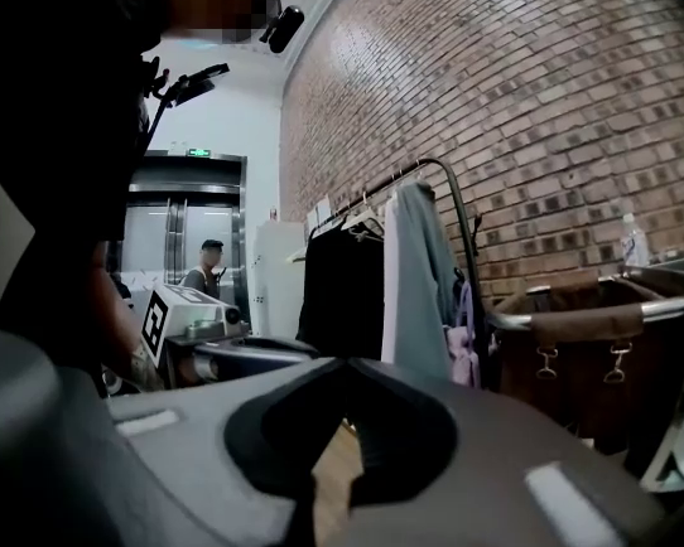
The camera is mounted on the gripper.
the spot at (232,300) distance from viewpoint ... 97.5in
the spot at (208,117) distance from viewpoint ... 85.7in
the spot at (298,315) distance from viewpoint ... 72.1in
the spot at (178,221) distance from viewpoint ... 85.1in
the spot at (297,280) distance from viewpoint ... 73.5in
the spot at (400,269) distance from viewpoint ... 15.3in
